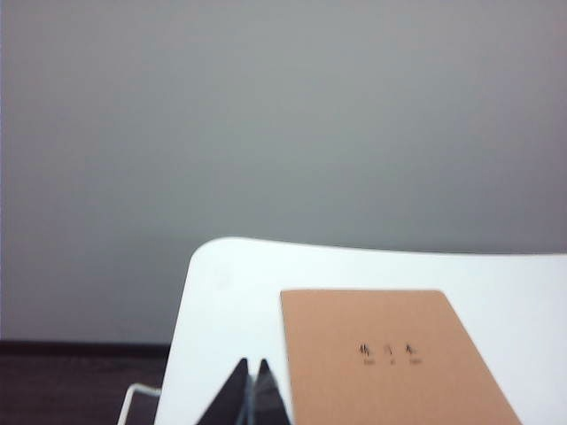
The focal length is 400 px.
> Quick sanity check: pixel column 89, row 214 more than 20 in out from the camera? (yes/no)
yes
> Quick sanity check: pixel column 456, row 382 more than 20 in out from the camera? (yes/no)
no
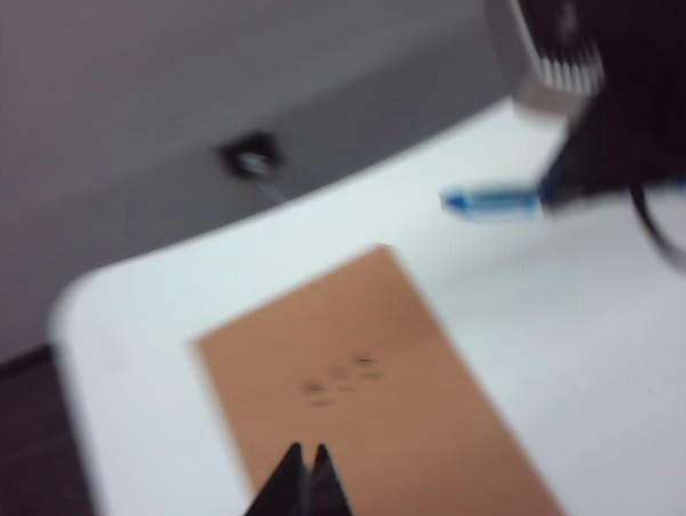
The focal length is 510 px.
> Quick sanity check: pixel column 145, row 56 more than 15 in out from the camera? (yes/no)
yes
> Quick sanity check: pixel column 34, row 440 more than 20 in out from the camera? (yes/no)
yes
